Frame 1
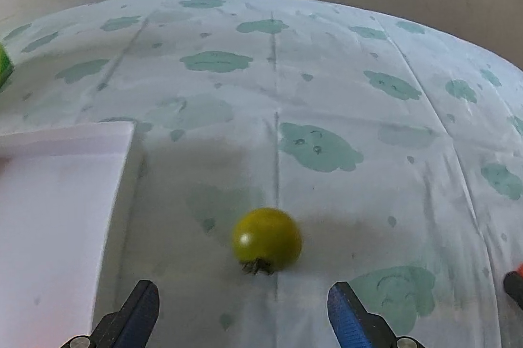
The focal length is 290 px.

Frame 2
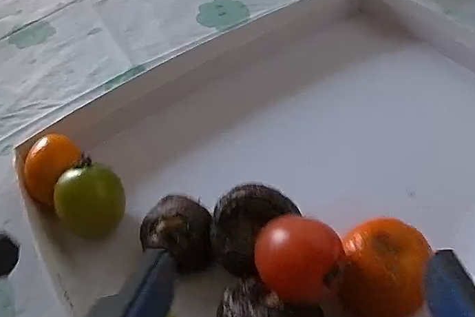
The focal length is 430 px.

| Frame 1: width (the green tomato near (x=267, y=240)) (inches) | 1.4 |
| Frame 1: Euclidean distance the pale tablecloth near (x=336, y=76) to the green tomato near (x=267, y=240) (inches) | 8.1 |
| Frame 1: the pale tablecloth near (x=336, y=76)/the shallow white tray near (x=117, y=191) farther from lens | pale tablecloth |
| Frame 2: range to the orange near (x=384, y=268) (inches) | 5.8 |
